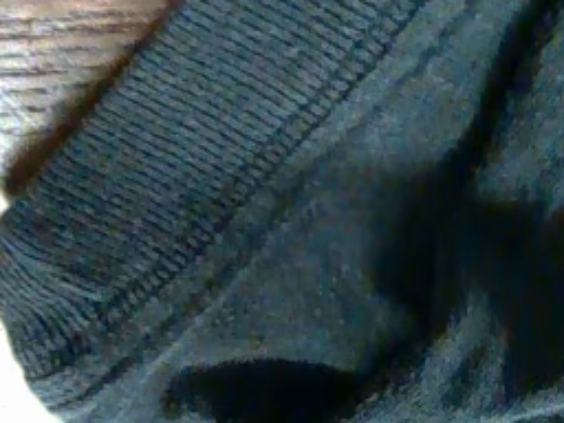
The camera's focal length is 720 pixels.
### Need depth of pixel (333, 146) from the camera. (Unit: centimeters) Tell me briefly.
The estimated depth of pixel (333, 146) from the camera is 8.8 centimeters.

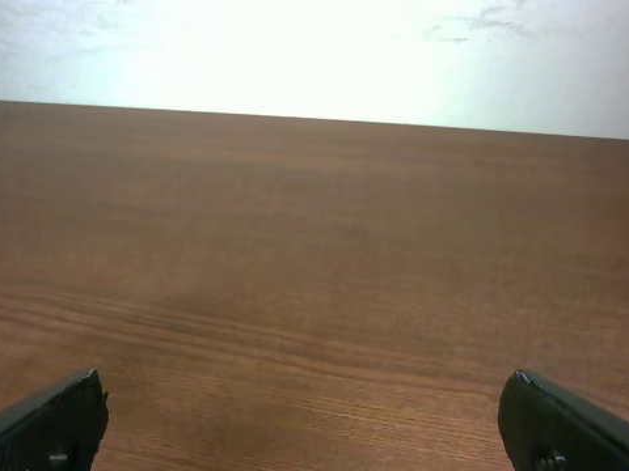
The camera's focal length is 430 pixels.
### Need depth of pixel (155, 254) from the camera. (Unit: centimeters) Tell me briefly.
The estimated depth of pixel (155, 254) from the camera is 37.4 centimeters.

